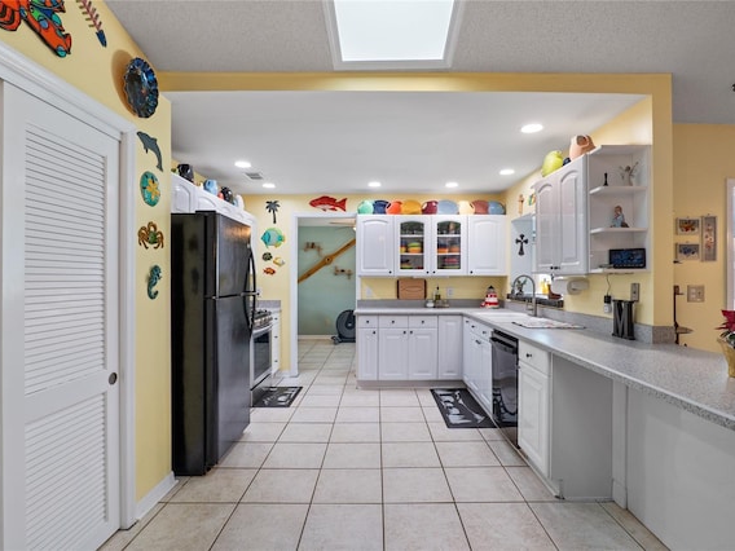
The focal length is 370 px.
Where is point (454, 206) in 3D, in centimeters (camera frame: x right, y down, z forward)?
(114, -90, 476)

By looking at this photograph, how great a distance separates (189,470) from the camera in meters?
2.43

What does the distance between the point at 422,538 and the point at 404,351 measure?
2561 millimetres

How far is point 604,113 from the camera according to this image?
251 cm

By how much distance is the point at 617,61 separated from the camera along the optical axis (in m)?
2.15

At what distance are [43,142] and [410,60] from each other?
1887 millimetres

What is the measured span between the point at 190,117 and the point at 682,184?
3.73 meters

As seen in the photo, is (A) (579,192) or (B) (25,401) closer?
(B) (25,401)

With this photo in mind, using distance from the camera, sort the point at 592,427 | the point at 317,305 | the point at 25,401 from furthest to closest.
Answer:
the point at 317,305 → the point at 592,427 → the point at 25,401

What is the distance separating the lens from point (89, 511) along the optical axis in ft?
5.65

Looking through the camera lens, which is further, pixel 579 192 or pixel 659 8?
pixel 579 192

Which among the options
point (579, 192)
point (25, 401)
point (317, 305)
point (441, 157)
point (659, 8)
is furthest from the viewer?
point (317, 305)

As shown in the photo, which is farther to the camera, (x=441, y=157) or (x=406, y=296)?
(x=406, y=296)

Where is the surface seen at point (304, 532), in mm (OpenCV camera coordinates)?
(-316, 1301, 1877)

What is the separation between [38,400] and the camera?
1.45 metres

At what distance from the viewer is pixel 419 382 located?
14.3 feet

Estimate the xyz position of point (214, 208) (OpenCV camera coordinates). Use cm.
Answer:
(-146, -63, 355)

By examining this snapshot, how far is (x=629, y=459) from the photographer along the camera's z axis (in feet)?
6.59

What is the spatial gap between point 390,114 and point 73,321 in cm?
220

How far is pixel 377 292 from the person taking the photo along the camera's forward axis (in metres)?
4.95

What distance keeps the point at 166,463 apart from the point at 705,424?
2843 mm

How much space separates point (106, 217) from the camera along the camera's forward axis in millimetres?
1820

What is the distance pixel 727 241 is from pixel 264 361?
4346 mm
